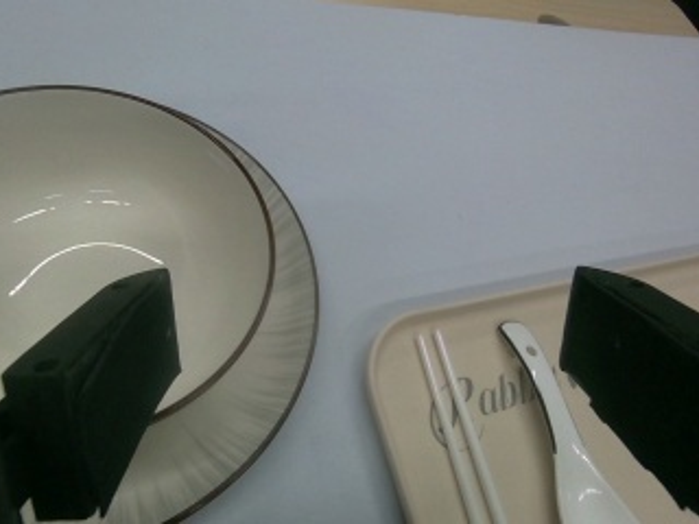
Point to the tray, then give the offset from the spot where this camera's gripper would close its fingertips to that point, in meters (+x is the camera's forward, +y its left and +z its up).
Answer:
[516, 317], offset (0.155, -0.088, -0.024)

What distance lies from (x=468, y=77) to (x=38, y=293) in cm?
31.1

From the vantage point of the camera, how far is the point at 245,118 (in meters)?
0.262

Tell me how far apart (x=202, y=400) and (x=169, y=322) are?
10.6cm

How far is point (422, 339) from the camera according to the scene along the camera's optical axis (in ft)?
0.777

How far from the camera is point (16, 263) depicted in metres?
0.182

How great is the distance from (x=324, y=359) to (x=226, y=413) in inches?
2.14

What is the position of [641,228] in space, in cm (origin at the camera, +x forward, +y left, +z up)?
(34.9, -20.8, 2.4)

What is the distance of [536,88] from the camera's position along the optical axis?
37.9 centimetres

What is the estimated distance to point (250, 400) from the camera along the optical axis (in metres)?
0.183

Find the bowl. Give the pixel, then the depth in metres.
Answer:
[57, 239], 0.191 metres

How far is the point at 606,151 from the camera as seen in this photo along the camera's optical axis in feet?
1.230

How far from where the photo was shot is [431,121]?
317 mm

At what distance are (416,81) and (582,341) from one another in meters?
0.274

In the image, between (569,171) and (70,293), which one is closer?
(70,293)

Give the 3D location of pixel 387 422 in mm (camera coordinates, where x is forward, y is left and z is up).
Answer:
(212, -17, -72)

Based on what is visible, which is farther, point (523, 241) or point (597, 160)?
point (597, 160)

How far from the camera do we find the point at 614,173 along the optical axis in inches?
14.43
